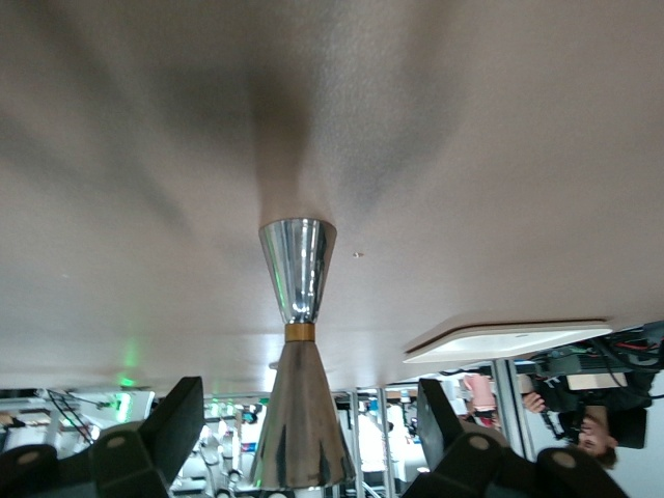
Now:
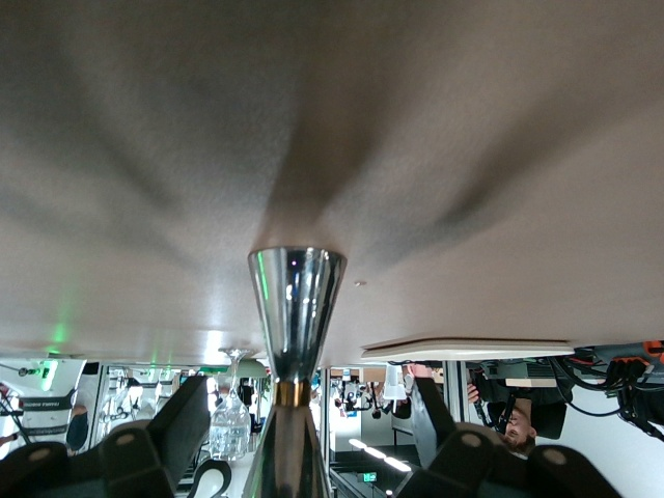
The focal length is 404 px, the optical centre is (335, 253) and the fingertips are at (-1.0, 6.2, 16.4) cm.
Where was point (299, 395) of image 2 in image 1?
[305, 333]
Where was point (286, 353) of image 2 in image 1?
[295, 305]
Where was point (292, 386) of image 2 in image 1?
[298, 325]
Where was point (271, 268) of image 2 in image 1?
[273, 237]
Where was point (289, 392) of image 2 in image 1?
[296, 330]
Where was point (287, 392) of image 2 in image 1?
[294, 330]
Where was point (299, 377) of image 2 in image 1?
[304, 319]
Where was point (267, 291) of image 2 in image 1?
[273, 257]
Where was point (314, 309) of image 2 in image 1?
[311, 262]
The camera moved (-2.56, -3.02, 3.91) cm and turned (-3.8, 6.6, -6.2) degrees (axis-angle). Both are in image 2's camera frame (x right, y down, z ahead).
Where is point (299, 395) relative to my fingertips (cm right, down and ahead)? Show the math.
Same point in image 1: (305, 333)
Lens distortion: small
Corrected for the turn = (305, 333) rotated by (3.8, -6.6, 6.2) degrees = (251, 300)
Shift in y = 300 - 395 = -95 px
Pixels from centre = 300 - 253 = 47 px
Depth = (focal length · move down - pixels from centre · move ahead) / shift = (404 · (-3.02) - 47 · 3.91) / (-95) = (-1220.08 - 183.77) / (-95) = -1403.85 / (-95) = 14.8 cm
Right of the camera = (x - centre x) · depth / focal length = (299 - 335) · 14.8 / 404 = -1.3 cm
Down from the camera = (y - centre y) · depth / focal length = (395 - 253) · 14.8 / 404 = 5.2 cm
Offset = (right, down, depth) - fingertips = (-1.3, 5.2, 14.8) - (-1.0, 6.2, 16.4) = (-0.3, -1.0, -1.6) cm
If I closed now, would that point be between the fingertips? maybe
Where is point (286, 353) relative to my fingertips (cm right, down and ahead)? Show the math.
Same point in image 1: (295, 305)
Lens distortion: small
Corrected for the turn = (295, 305) rotated by (3.8, -6.6, 6.2) degrees = (244, 271)
Shift in y = 271 - 353 = -82 px
Pixels from centre = 271 - 253 = 18 px
Depth = (focal length · move down - pixels from centre · move ahead) / shift = (404 · (-3.02) - 18 · 3.91) / (-82) = (-1220.08 - 70.38) / (-82) = -1290.46 / (-82) = 15.7 cm
Right of the camera = (x - centre x) · depth / focal length = (286 - 335) · 15.7 / 404 = -1.9 cm
Down from the camera = (y - centre y) · depth / focal length = (353 - 253) · 15.7 / 404 = 3.9 cm
Offset = (right, down, depth) - fingertips = (-1.9, 3.9, 15.7) - (-1.0, 6.2, 16.4) = (-0.9, -2.3, -0.7) cm
If I closed now, would that point be between the fingertips? no
